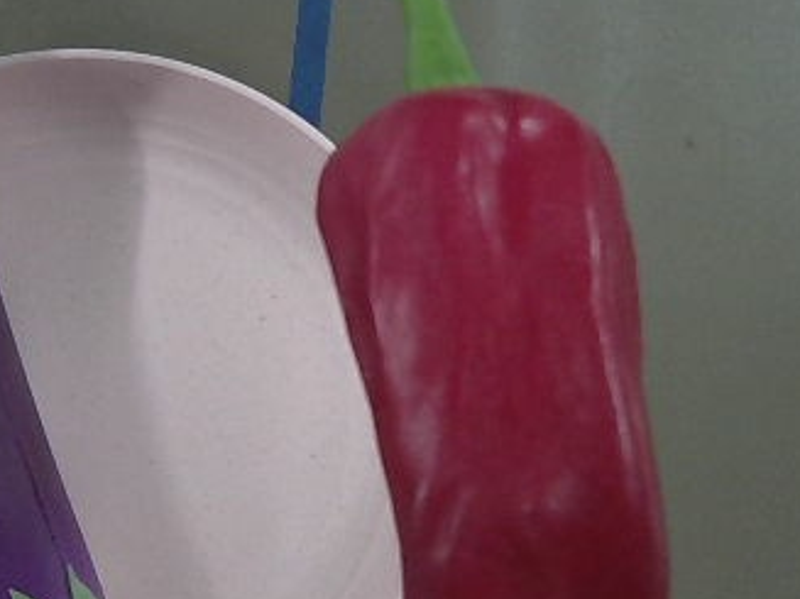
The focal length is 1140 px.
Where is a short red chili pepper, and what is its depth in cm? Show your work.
Location: (473, 221)
Edges: (370, 396), (639, 343)
Span in pixels = sqrt((639 - 370)^2 + (396 - 343)^2) = 274 px
Physical span ≈ 3.0 cm
Distance from the camera = focal length * physical span / span in pixels = 1140 * 3.0 / 274 = 12.5 cm
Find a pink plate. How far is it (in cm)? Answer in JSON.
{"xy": [145, 184], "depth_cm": 33.2}
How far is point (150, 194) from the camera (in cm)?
33.2
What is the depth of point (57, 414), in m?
0.322
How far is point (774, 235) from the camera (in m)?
0.356
